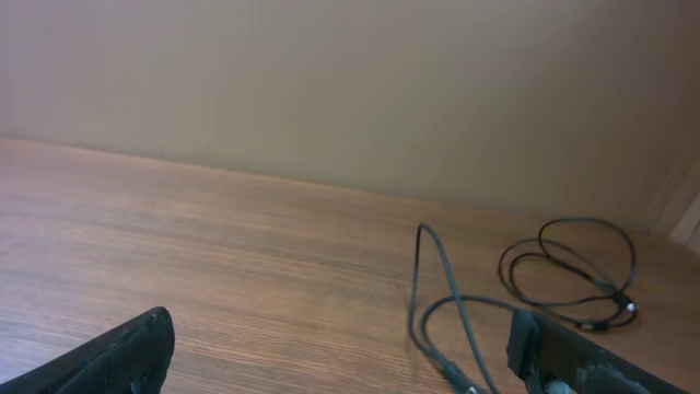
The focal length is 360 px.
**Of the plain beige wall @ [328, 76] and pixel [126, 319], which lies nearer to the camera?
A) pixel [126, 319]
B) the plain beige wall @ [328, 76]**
A

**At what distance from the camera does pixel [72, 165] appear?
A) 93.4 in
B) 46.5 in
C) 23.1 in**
C

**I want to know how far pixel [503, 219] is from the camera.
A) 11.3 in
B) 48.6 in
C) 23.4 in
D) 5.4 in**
C

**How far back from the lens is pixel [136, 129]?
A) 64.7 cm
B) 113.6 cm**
A

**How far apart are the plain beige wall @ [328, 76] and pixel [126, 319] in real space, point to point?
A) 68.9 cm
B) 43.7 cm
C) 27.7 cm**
B

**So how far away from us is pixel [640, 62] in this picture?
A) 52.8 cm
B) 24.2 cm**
A

